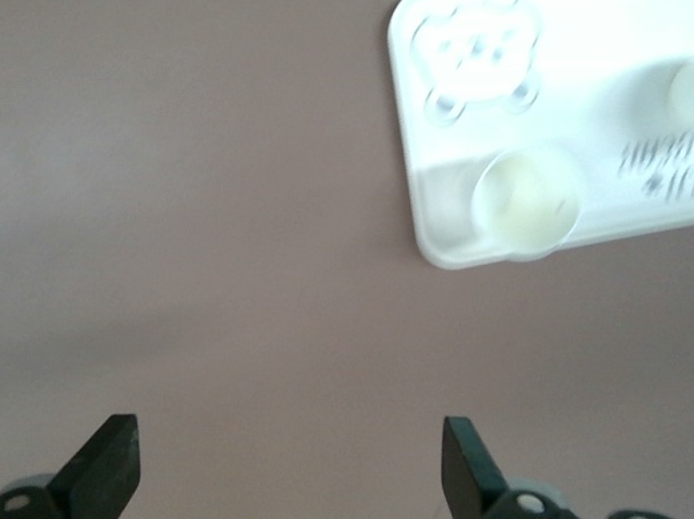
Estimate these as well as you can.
<question>Teleop check — nudging the hand 200 millimetres forward, would it still be short of the tray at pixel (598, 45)? (yes/no)</question>
<answer>Yes</answer>
<question>The gripper must shift which way to line up with the tray, left or right? Reply in plain English.</question>
<answer>My answer: right.</answer>
<question>Where does the tray lie vertically with respect to the gripper's line of approach, according to the wrist camera, in millimetres? Reply in plain English.</question>
<answer>Move 203 millimetres up.</answer>
